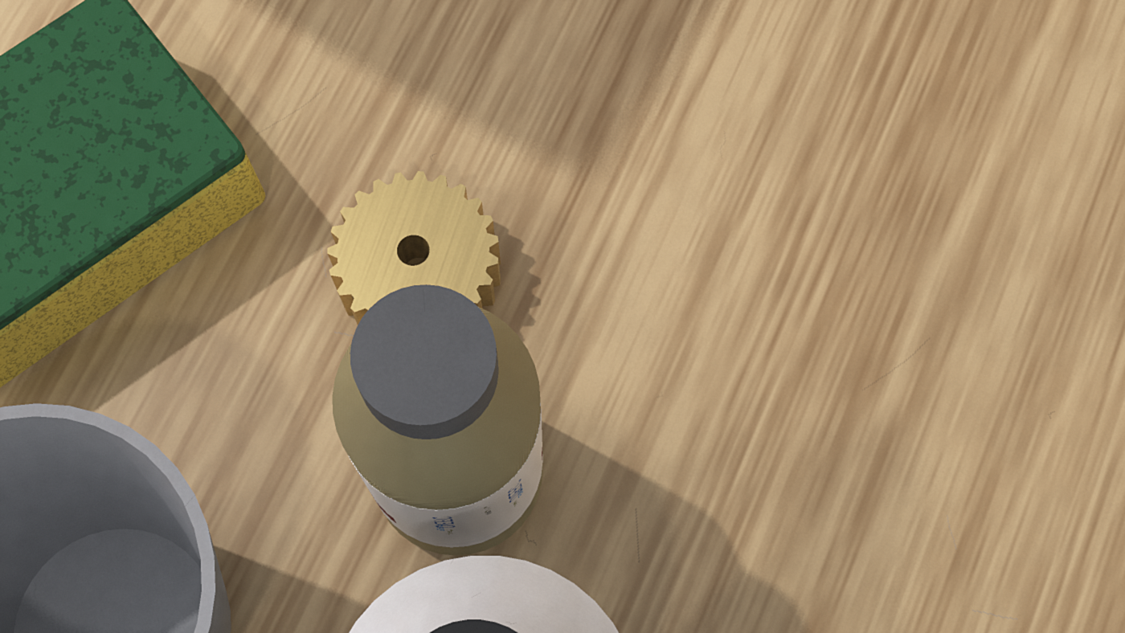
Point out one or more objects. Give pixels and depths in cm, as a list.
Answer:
- gear (410, 234): 42.2 cm

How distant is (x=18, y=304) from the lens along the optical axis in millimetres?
396

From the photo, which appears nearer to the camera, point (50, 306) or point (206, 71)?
point (50, 306)

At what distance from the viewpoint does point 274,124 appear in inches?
17.82

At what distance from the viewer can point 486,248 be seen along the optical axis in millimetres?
421

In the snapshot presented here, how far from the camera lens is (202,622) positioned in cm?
32.9

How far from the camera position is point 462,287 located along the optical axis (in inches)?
16.44

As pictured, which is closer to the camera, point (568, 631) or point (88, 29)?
point (568, 631)

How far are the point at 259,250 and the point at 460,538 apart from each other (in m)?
0.112

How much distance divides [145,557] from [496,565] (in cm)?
13.6

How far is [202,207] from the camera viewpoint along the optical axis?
42.0 cm

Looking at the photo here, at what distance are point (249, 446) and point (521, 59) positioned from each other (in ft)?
0.466

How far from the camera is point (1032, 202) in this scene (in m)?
0.447

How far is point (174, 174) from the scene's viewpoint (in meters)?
0.407

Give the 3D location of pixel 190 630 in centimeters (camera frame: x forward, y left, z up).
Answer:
(40.4, 9.9, -8.4)

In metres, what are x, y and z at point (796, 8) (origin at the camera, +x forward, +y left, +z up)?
(0.466, -0.072, 0.095)

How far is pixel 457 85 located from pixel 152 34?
91mm

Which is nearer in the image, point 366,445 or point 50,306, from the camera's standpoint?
point 366,445
